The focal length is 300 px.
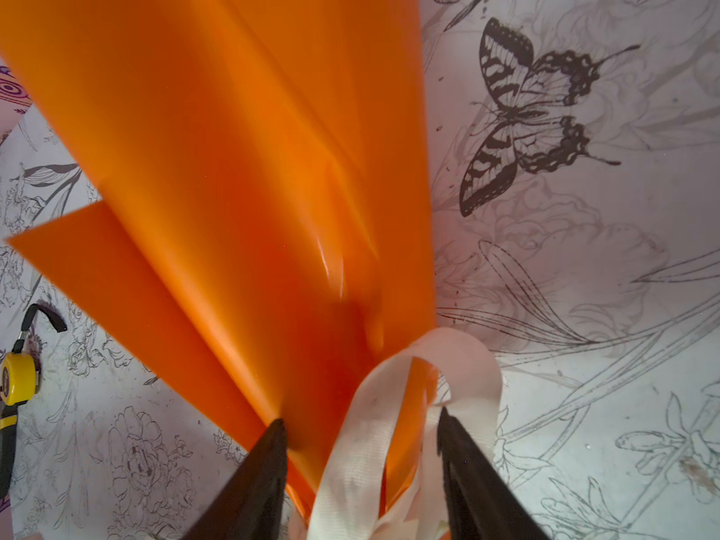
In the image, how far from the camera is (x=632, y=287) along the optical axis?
12.8 cm

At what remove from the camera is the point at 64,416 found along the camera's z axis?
0.372 meters

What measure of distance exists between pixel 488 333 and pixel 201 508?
0.271 metres

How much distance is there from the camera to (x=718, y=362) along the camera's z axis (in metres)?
0.117

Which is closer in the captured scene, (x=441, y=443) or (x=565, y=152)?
(x=441, y=443)

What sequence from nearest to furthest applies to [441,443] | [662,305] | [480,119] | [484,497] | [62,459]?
[484,497]
[441,443]
[662,305]
[480,119]
[62,459]

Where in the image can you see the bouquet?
(241,186)

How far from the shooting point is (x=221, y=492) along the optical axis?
0.220 ft

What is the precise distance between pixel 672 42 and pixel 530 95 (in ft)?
0.167

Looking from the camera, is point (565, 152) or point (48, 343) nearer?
point (565, 152)

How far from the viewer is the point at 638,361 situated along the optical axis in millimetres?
127

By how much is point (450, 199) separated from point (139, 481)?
1.220 feet

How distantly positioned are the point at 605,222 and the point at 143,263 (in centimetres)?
17.9

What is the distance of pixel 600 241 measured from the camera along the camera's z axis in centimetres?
13.2

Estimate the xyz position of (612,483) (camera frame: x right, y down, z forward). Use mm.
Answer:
(109, 86, 132)

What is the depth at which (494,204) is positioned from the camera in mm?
151

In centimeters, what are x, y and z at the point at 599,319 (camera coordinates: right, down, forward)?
(10.5, 2.0, 13.3)

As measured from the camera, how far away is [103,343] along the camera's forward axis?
1.076 feet
